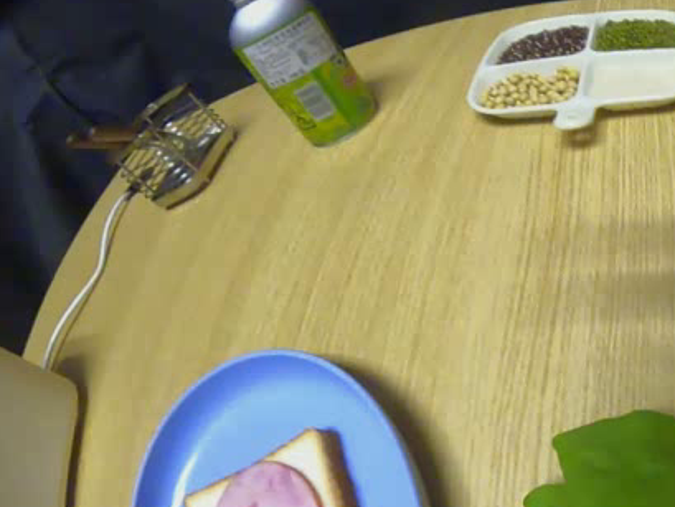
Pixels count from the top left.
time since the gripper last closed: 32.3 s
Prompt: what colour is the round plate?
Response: light blue

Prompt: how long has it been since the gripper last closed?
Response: 32.3 seconds

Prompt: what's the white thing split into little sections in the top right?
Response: it's a divided tray holding different kinds of beans.

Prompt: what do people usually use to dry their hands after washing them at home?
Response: a towel

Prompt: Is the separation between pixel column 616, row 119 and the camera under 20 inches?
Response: yes

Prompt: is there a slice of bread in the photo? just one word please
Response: yes

